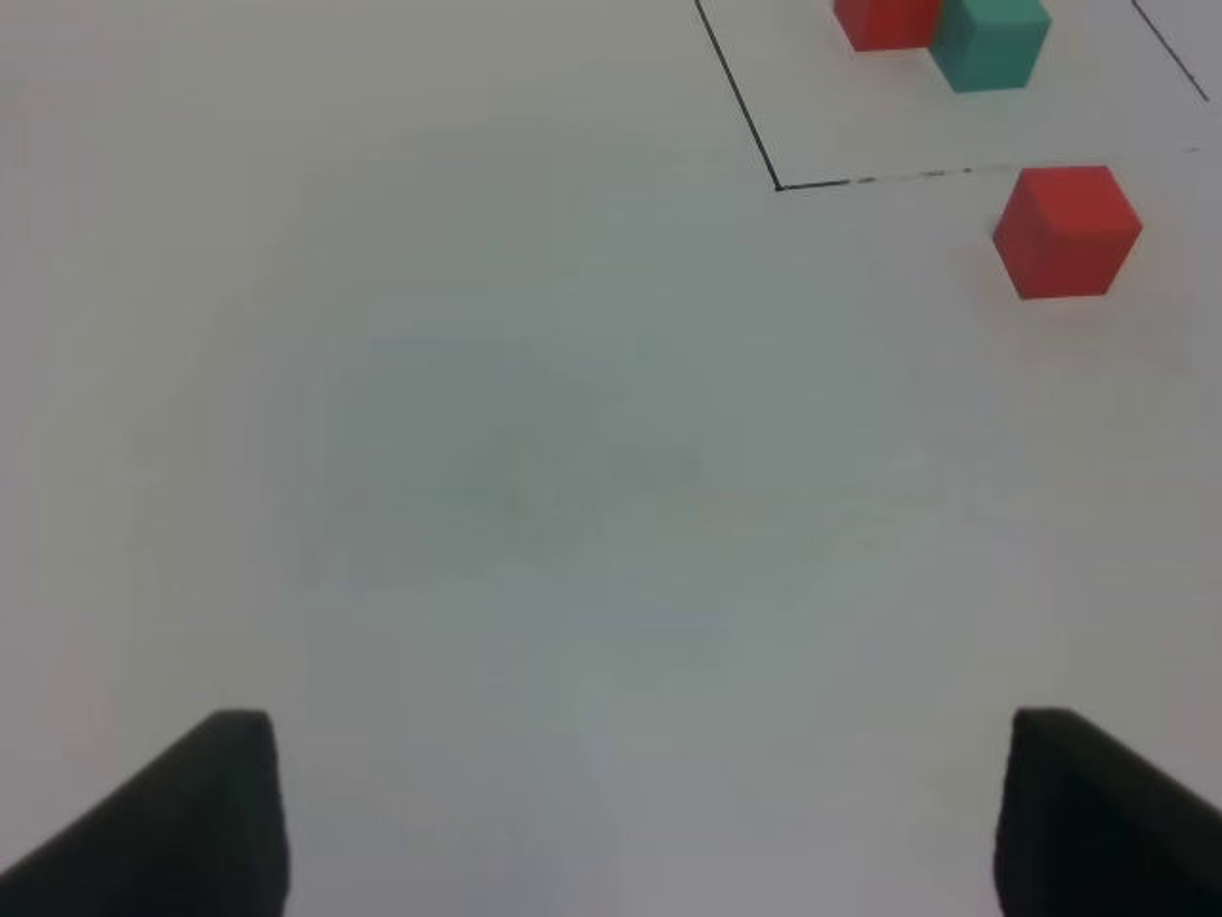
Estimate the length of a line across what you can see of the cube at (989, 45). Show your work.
Physical size ≈ 5.4 cm
Opposite edges: (932, 45), (1041, 45)
Size in pixels = 1041 − 932 = 109 px
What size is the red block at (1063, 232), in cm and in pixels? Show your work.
Physical size ≈ 5.8 cm
Opposite edges: (995, 235), (1140, 229)
Size in pixels = √((1140 − 995)² + (235 − 229)²) = 145 px
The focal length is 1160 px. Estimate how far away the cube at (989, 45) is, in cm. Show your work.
Depth = focal length × physical size ÷ size in pixels = 1160 × 5.4 ÷ 109 = 57.5 cm
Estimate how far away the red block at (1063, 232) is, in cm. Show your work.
Depth = focal length × physical size ÷ size in pixels = 1160 × 5.8 ÷ 145 = 46.4 cm
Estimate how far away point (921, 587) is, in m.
0.413
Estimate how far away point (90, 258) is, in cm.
49.6
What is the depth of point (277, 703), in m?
0.378
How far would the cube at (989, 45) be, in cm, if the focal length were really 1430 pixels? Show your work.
Depth = focal length × physical size ÷ size in pixels = 1430 × 5.4 ÷ 109 = 70.8 cm
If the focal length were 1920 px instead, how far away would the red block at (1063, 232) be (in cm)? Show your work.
Depth = focal length × physical size ÷ size in pixels = 1920 × 5.8 ÷ 145 = 76.8 cm
